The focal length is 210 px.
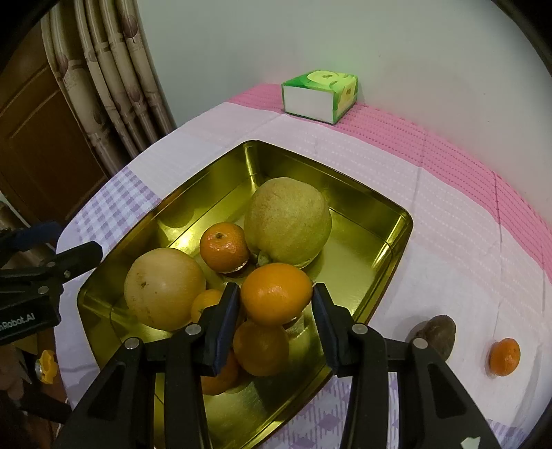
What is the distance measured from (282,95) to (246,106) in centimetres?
9.3

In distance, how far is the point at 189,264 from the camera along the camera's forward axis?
0.476 ft

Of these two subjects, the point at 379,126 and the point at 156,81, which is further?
the point at 156,81

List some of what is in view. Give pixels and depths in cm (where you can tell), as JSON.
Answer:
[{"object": "green pear", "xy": [288, 221], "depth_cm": 13.1}, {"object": "brown fruit", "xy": [436, 333], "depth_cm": 10.2}, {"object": "gold metal tray", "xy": [397, 249]}, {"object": "tan pear", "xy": [164, 288], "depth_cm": 12.5}, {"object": "orange", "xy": [276, 294], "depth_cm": 9.1}]

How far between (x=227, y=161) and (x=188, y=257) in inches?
4.05

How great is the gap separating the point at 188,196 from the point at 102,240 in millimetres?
154

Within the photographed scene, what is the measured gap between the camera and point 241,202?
8.46 inches

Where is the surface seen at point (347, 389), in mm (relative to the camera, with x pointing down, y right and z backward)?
(109, 52, -115)

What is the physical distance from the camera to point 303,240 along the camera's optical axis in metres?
0.135

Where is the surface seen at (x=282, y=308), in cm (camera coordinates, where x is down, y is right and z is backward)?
(3.2, 0.4, -9.0)

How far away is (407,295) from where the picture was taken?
0.484ft

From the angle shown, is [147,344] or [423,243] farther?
[423,243]

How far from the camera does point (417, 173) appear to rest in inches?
8.84

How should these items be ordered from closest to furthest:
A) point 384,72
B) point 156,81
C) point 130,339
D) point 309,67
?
point 130,339
point 384,72
point 309,67
point 156,81

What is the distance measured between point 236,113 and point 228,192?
22.0 cm

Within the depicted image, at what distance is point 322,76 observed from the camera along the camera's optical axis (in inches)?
11.18

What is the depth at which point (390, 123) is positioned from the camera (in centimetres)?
29.9

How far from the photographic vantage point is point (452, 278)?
0.147 m
